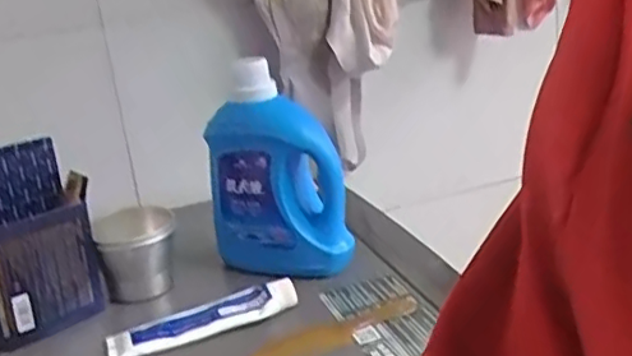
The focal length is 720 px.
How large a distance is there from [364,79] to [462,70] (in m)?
0.198

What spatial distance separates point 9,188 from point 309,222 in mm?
327

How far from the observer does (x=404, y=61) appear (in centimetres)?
112.3

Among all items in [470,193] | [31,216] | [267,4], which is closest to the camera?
[31,216]

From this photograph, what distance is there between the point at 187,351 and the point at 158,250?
0.146 metres

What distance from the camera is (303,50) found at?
104.1cm

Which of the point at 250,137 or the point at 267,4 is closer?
the point at 250,137

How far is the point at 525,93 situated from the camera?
1283 millimetres

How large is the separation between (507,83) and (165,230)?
0.700 meters

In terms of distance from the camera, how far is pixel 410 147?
1.199 meters

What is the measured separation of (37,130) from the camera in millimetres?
1111

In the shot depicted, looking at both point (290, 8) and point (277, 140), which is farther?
point (290, 8)

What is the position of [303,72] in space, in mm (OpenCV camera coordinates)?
(-19, -155, 1051)

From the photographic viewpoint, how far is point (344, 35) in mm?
1061

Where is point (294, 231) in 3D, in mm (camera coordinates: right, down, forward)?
(-25, 62, 838)

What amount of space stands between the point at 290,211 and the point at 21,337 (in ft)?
1.038

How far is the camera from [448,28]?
3.813 feet

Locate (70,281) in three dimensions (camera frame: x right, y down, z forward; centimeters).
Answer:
(-26.8, 11.3, 79.2)

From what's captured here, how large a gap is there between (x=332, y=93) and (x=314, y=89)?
0.034m

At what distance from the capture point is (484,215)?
1.298 meters

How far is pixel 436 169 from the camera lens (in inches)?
48.86

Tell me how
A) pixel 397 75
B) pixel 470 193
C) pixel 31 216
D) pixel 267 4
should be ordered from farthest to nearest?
pixel 470 193, pixel 397 75, pixel 267 4, pixel 31 216

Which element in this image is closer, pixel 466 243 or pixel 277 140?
pixel 277 140
